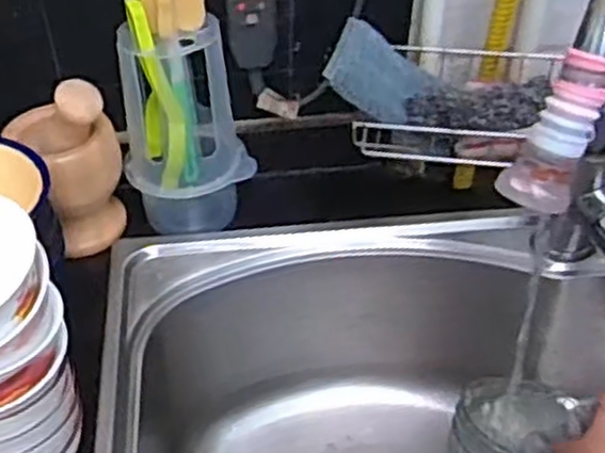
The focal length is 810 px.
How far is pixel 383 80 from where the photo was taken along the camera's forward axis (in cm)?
65.6

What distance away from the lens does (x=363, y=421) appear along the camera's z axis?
0.83 meters

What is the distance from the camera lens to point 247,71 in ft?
2.50

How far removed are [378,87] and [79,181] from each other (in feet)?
0.90

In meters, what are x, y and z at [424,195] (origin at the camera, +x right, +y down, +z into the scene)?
(0.119, -0.027, 0.838)

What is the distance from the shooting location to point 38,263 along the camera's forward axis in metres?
0.46

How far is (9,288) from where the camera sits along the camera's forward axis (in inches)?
16.98

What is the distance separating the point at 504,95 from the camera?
62.1cm

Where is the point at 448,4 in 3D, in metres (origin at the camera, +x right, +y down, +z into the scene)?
(0.123, -0.189, 0.752)

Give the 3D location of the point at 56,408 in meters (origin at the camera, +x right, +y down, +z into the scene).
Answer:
(-0.163, 0.120, 0.506)

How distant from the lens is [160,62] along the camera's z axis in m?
0.69

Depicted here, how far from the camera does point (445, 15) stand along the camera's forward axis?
75.6cm

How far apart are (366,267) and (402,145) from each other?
0.18m

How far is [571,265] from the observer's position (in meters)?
0.76
